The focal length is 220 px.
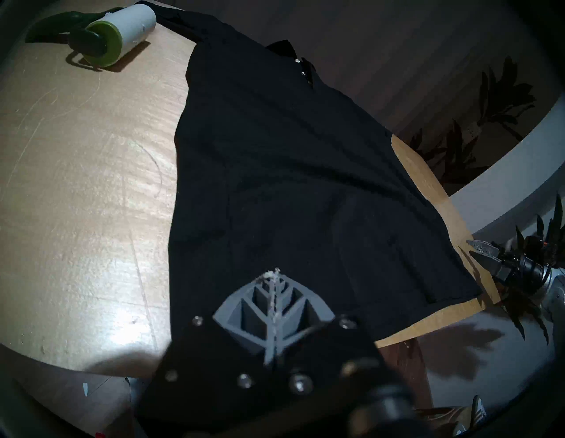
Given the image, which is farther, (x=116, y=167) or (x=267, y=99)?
(x=267, y=99)

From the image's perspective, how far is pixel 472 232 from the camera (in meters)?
0.75

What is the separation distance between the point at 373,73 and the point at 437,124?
26.44 inches

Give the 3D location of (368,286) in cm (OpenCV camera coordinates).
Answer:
(7.7, 5.9, 18.0)

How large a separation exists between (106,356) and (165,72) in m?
0.25

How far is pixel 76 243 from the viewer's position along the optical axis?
0.283 ft

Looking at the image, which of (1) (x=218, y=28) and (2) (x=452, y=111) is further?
(2) (x=452, y=111)

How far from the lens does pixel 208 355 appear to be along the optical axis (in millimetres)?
62

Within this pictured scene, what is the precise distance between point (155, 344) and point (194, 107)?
0.605ft

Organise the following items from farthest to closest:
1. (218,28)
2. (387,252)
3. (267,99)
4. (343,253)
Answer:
(218,28)
(267,99)
(387,252)
(343,253)

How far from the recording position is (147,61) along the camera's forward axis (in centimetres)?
19.3

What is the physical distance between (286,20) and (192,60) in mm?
954

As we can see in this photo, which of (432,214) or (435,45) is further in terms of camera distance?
(435,45)

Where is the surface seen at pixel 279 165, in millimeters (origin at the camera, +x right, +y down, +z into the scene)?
(1, -49, 202)

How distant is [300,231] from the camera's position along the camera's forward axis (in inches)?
6.73

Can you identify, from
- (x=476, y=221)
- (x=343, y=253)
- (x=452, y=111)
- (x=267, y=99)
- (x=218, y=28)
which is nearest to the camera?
(x=343, y=253)

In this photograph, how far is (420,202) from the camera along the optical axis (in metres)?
0.41

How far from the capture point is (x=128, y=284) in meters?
0.09

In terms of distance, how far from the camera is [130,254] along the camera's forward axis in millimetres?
99

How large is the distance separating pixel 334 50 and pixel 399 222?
110.0 centimetres

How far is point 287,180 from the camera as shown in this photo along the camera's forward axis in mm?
197

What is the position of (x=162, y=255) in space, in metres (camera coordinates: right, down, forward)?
(-0.061, 0.020, 0.108)

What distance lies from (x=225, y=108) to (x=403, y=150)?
0.64 m
